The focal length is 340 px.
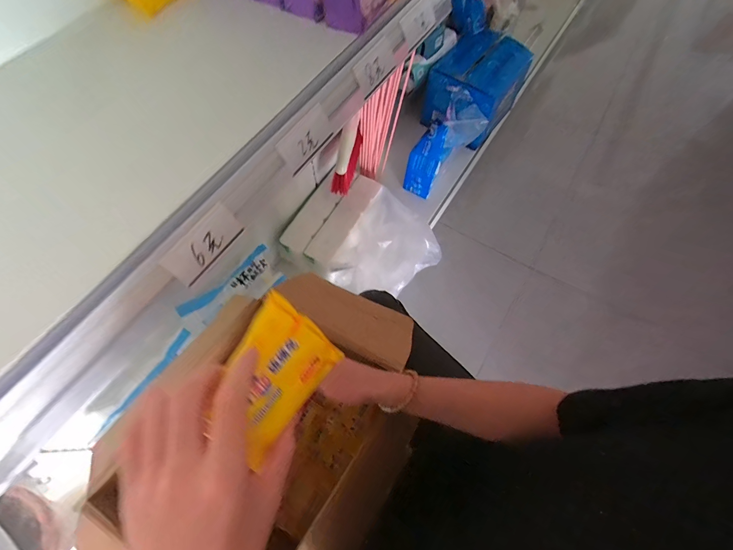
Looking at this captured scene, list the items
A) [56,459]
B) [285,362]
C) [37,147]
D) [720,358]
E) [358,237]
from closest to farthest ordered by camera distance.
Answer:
[285,362] → [37,147] → [56,459] → [358,237] → [720,358]

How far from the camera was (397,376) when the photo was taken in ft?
1.306

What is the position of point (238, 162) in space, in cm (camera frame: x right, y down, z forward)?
(-11.1, -9.7, 29.4)

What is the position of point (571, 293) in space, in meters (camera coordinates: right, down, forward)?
(0.846, 0.076, 1.399)

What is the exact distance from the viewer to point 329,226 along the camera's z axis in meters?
1.078

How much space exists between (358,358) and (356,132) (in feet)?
2.602

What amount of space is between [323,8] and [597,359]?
5.359ft

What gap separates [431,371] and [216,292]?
59.0 centimetres

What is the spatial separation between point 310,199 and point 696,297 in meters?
1.610

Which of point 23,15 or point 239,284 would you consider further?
point 239,284

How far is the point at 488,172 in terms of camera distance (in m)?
1.485

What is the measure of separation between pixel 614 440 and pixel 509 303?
1.289 meters

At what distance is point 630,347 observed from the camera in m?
1.391

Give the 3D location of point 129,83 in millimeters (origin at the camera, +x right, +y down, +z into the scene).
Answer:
(-297, -239, 425)

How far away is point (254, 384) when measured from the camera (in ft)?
0.774

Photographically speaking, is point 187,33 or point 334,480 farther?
point 334,480

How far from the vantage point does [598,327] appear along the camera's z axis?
1.378 meters

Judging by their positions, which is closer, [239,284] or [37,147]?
[37,147]

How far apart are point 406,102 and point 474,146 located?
35.0 cm

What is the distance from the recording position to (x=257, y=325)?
25.5cm

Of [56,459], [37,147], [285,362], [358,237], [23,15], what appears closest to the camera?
[285,362]

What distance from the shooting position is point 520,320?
159.7 centimetres

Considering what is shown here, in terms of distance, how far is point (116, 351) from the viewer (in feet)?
2.395
